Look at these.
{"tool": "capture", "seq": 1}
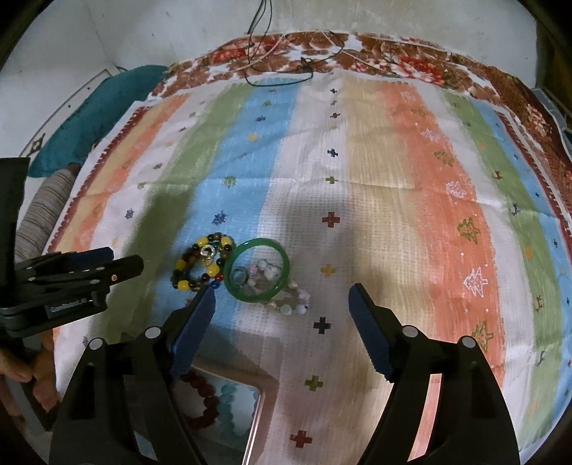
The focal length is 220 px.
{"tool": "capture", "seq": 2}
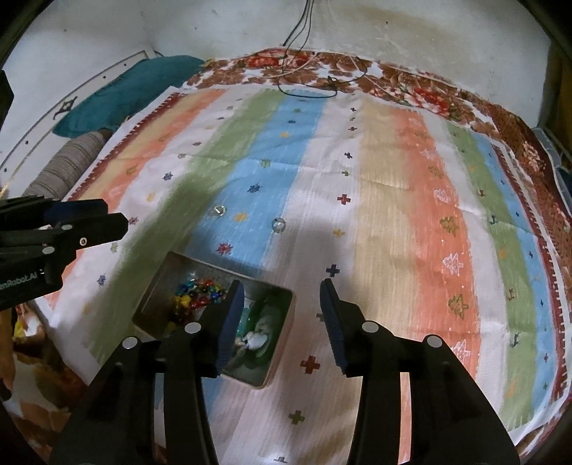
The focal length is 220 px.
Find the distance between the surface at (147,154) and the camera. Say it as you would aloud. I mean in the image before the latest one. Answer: three hundred ninety-six millimetres
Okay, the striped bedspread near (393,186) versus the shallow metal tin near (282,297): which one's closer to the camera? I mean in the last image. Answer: the shallow metal tin
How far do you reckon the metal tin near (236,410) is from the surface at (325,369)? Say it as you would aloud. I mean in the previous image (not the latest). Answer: ninety-six millimetres
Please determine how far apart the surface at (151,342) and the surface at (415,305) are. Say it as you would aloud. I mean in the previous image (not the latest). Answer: two hundred twenty millimetres
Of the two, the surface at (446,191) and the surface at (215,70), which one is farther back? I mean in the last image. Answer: the surface at (215,70)
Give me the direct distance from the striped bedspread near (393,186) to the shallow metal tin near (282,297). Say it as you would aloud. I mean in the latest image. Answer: two hundred seventy millimetres
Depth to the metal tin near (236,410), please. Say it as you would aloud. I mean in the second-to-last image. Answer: one hundred fifty-four millimetres
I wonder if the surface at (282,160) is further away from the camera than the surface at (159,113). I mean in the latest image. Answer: no
